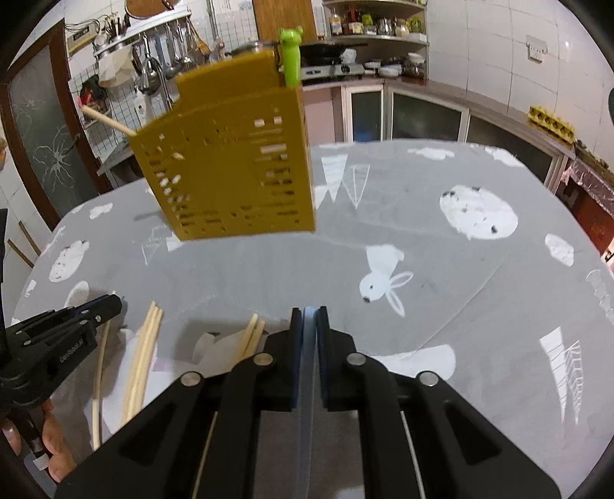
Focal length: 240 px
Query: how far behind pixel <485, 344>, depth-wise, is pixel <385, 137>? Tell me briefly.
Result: Approximately 47.7 inches.
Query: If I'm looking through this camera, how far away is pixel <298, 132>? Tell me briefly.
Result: About 6.1 inches from the camera.
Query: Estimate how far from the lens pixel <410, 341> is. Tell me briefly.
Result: Maybe 5.4 inches.
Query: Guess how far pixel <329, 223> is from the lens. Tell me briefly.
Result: I'd say 8.8 inches.
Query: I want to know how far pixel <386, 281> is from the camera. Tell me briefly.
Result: The depth is 6.8 inches.
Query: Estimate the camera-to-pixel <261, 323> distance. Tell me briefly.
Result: Depth: 6.3 inches.
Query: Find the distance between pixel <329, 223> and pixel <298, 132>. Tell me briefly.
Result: Estimated: 3.7 inches.
